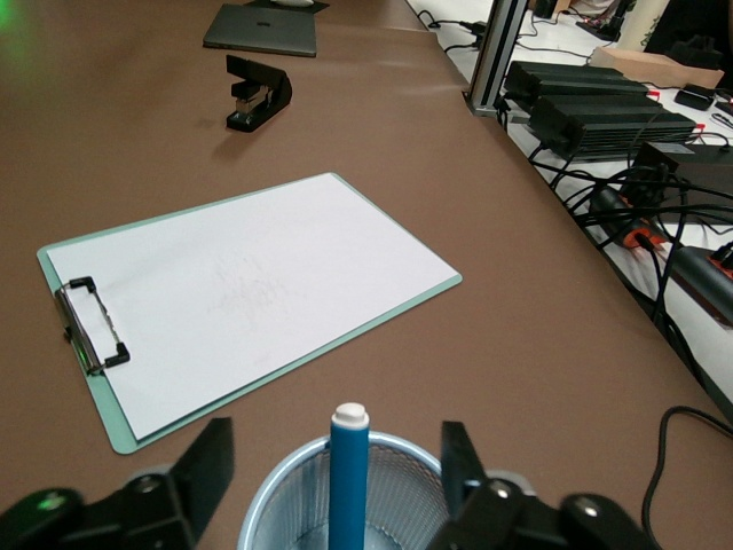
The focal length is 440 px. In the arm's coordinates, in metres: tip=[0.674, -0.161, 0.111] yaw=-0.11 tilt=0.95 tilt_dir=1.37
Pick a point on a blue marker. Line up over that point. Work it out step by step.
Blue marker: at (349, 423)
Spot straight below the gripper: (339, 443)
Error right in the image ~ 0.003 m
Error up in the image ~ 0.005 m
Image right, in the arm's axes = (cos(yaw), sin(yaw)) = (cos(-0.11), sin(-0.11)) = (0.994, -0.110)
Image up, in the arm's axes = (-sin(yaw), cos(yaw)) = (0.110, 0.994)
Move = error right * image right + error up * image up = 0.003 * (0.994, -0.110) + 0.005 * (0.110, 0.994) = (0.004, 0.005) m
Target = tip + move = (0.674, -0.161) + (0.004, 0.005) = (0.678, -0.156) m
Length of the move = sqrt(0.004**2 + 0.005**2) = 0.006 m
Lined up before the move (within 0.02 m)? 0.006 < 0.02, so yes
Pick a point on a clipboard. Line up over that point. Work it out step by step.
Clipboard: at (329, 266)
Spot straight below the gripper: (339, 443)
Error right in the image ~ -0.008 m
Error up in the image ~ 0.229 m
Image right, in the arm's axes = (cos(yaw), sin(yaw)) = (cos(-0.11), sin(-0.11)) = (0.994, -0.110)
Image up, in the arm's axes = (-sin(yaw), cos(yaw)) = (0.110, 0.994)
Move = error right * image right + error up * image up = -0.008 * (0.994, -0.110) + 0.229 * (0.110, 0.994) = (0.017, 0.229) m
Target = tip + move = (0.674, -0.161) + (0.017, 0.229) = (0.691, 0.068) m
Length of the move = sqrt(0.017**2 + 0.229**2) = 0.230 m
Lined up before the move (within 0.02 m)? 0.230 >= 0.02, so no
